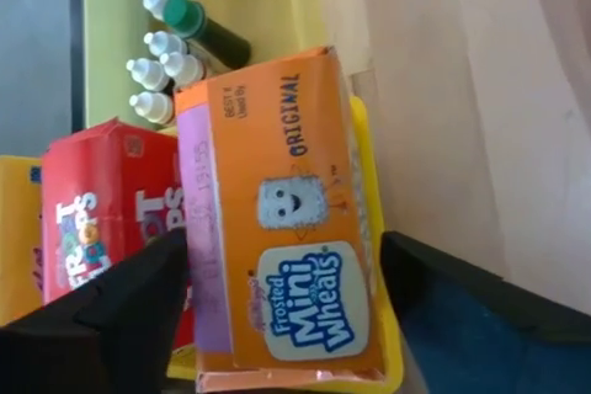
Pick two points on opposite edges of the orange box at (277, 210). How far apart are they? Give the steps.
Real size: about 6.2 cm
Endpoints: (265, 63), (291, 368)
Apparent size = sqrt((291 - 265)^2 + (368 - 63)^2) = 306 px
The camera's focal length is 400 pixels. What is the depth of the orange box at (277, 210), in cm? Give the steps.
Depth = focal length * real size / apparent size = 400 * 6.2 / 306 = 8.1 cm
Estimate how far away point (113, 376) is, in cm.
6.0
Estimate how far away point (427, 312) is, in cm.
8.1
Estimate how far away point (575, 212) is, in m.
0.165
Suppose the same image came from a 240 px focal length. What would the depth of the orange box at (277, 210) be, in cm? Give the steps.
Depth = focal length * real size / apparent size = 240 * 6.2 / 306 = 4.9 cm
